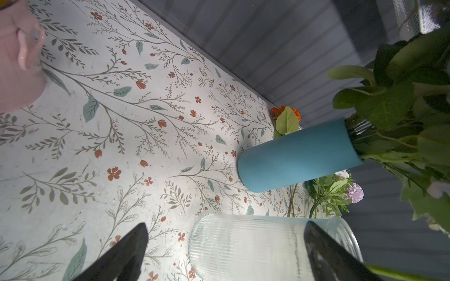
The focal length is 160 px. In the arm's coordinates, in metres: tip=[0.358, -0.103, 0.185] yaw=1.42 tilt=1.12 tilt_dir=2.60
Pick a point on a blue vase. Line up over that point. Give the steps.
Blue vase: at (313, 152)
Spot straight below the gripper: (142, 235)
Error right in the image ≈ 0.181 m
Error up in the image ≈ 0.103 m
Image right, in the arm's axes = (cos(yaw), sin(yaw)) = (cos(1.42), sin(1.42)) = (0.150, 0.989)
Image up, in the arm's axes = (-sin(yaw), cos(yaw)) = (-0.989, 0.150)
Move = error right × image right + error up × image up = 0.181 × (0.150, 0.989) + 0.103 × (-0.989, 0.150) = (-0.075, 0.194) m
Goal = tip + move = (0.358, -0.103) + (-0.075, 0.194) = (0.283, 0.091) m
Length of the move = √((-0.075)² + 0.194²) = 0.208 m
Lined up before moving (within 0.02 m)? 0.208 ≥ 0.02, so no
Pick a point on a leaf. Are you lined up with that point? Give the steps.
Leaf: at (91, 106)
Spot straight below the gripper: (142, 235)
Error right in the image ≈ -0.104 m
Error up in the image ≈ 0.146 m
Image right, in the arm's axes = (cos(yaw), sin(yaw)) = (cos(1.42), sin(1.42)) = (0.150, 0.989)
Image up, in the arm's axes = (-sin(yaw), cos(yaw)) = (-0.989, 0.150)
Move = error right × image right + error up × image up = -0.104 × (0.150, 0.989) + 0.146 × (-0.989, 0.150) = (-0.160, -0.081) m
Goal = tip + move = (0.358, -0.103) + (-0.160, -0.081) = (0.198, -0.184) m
Length of the move = √((-0.160)² + (-0.081)²) = 0.179 m
Lined up (within 0.02 m)? 0.179 ≥ 0.02, so no
